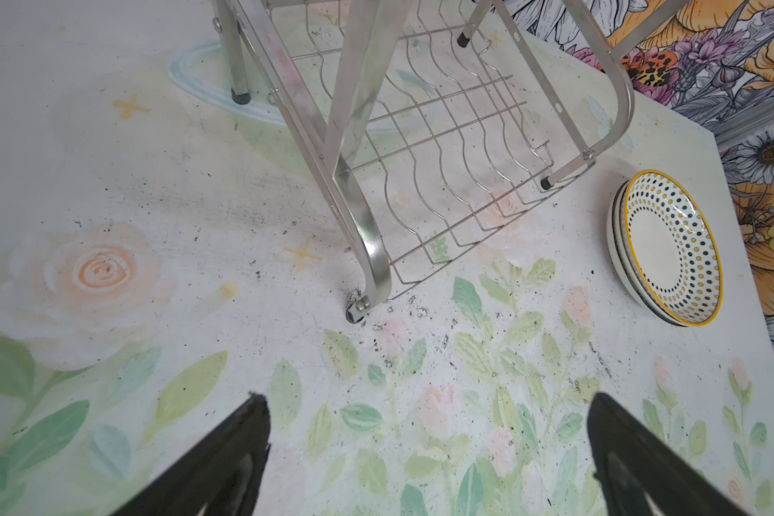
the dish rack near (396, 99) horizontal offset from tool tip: Left 4 centimeters
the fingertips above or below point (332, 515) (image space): Above
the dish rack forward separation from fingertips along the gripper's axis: 35 centimeters
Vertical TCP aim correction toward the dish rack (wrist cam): Up
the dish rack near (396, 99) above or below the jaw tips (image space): Above
